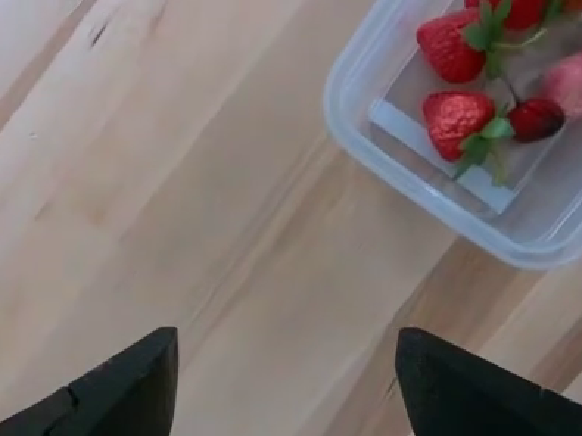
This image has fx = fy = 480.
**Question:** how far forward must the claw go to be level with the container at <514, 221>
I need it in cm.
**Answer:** Approx. 13.3 centimetres

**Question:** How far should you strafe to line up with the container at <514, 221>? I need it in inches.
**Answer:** 4.7 inches right

